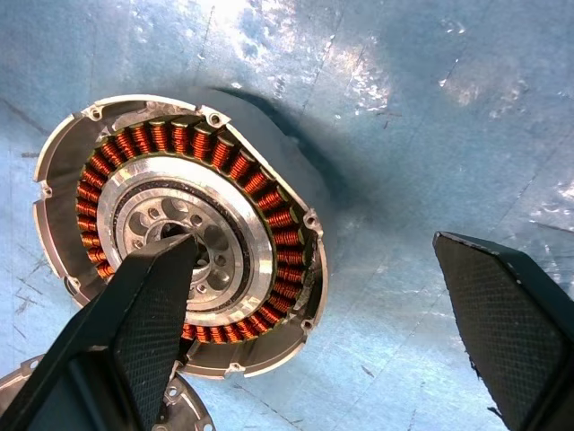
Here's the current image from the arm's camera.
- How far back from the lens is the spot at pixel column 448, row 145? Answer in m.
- 0.103 metres
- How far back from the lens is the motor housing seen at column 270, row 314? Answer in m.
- 0.111 metres
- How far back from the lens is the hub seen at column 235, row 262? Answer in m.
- 0.106 metres
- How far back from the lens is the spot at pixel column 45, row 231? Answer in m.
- 0.113 metres
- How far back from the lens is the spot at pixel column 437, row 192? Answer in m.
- 0.109 metres
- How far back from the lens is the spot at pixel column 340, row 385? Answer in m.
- 0.155 metres
